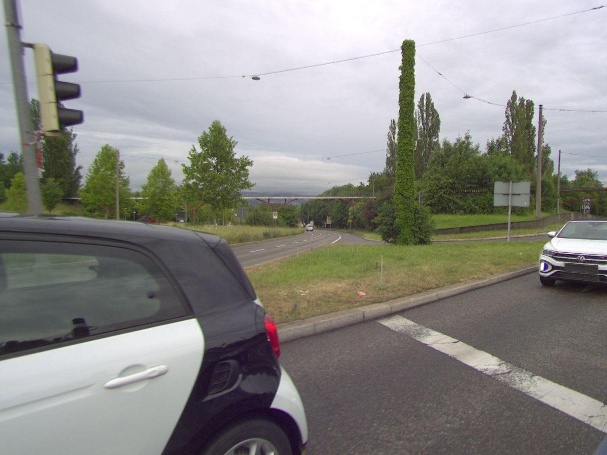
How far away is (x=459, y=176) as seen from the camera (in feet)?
142

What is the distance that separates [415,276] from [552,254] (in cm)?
296

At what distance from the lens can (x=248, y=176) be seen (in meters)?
39.4

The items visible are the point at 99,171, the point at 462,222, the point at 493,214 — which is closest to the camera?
the point at 462,222

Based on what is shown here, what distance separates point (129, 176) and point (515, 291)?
59536mm

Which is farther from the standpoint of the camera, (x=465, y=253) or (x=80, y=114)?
(x=465, y=253)

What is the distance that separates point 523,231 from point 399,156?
55.0ft

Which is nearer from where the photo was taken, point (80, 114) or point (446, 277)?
point (80, 114)

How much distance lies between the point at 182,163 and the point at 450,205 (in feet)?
94.8

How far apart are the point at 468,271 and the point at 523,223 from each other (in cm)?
2986

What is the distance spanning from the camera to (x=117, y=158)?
58384mm

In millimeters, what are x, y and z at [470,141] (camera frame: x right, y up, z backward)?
(21420, 10657, -48866)

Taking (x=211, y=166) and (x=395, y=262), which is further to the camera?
(x=211, y=166)

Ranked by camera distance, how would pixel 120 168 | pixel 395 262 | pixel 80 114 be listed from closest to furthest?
pixel 80 114 < pixel 395 262 < pixel 120 168

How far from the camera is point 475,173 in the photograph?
1692 inches

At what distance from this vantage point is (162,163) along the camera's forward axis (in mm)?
77167

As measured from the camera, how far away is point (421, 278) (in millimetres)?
8736

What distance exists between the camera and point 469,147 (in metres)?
48.0

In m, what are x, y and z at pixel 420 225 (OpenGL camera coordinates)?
(6.98, 0.14, -22.79)

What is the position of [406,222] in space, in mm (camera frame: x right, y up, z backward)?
(6093, 298, -22743)

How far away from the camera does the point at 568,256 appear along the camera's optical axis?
794 cm

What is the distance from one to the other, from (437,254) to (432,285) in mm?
6586

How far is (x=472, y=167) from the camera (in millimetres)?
43004
